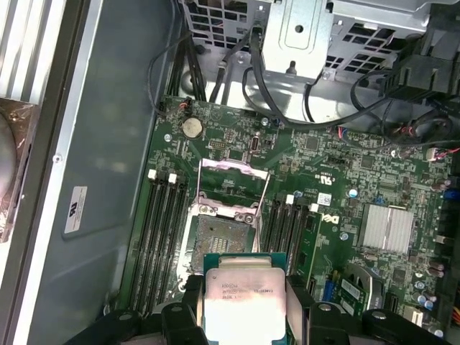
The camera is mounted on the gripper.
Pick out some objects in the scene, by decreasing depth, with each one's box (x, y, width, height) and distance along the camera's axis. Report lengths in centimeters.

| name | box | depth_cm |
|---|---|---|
| black cable | [303, 84, 12, 39] | 30.1 |
| black RAM slot | [130, 179, 35, 131] | 28.9 |
| black RAM slot | [139, 183, 38, 132] | 28.9 |
| black RAM slot | [147, 183, 40, 127] | 28.8 |
| black cable | [242, 67, 31, 50] | 28.7 |
| green motherboard | [119, 96, 331, 219] | 28.7 |
| black RAM slot | [261, 199, 21, 53] | 28.5 |
| black RAM slot | [287, 199, 22, 75] | 28.1 |
| black cable | [209, 30, 41, 73] | 27.8 |
| black cable | [350, 70, 40, 51] | 27.8 |
| silver heatsink | [359, 204, 54, 50] | 27.5 |
| black cable | [340, 129, 54, 22] | 27.3 |
| black cable | [250, 31, 139, 99] | 22.4 |

